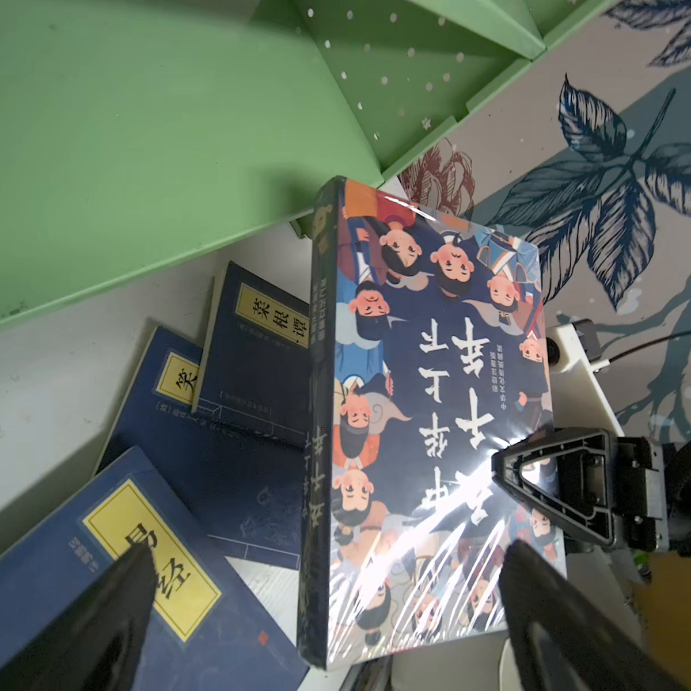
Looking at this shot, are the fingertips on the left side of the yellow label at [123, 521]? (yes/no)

No.

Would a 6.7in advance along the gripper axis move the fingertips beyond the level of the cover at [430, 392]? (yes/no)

Yes.

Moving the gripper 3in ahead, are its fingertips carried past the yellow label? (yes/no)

No.

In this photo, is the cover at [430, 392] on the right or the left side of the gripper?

Right.

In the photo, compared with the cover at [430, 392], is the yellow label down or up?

Down.

